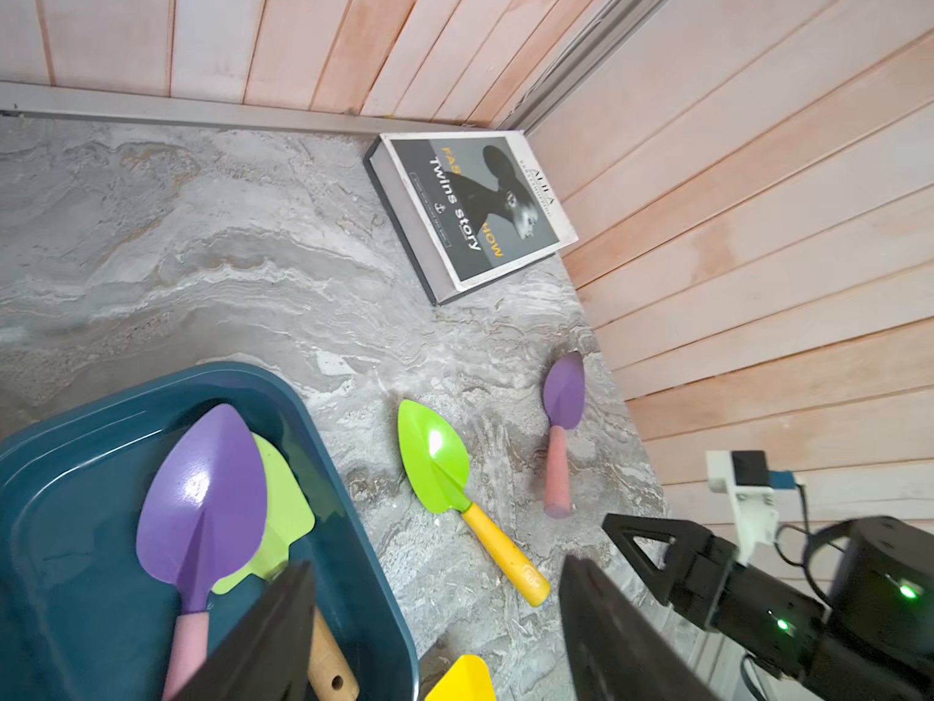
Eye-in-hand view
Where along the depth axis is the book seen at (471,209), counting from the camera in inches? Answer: 18.1 inches
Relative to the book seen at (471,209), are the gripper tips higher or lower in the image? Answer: lower
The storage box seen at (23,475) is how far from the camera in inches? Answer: 8.1 inches
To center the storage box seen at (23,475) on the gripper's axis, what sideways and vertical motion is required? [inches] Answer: left 8.2 inches and down 2.3 inches
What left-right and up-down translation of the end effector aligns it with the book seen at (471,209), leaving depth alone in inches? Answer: right 1.5 inches and up 0.2 inches
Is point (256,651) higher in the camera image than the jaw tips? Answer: no
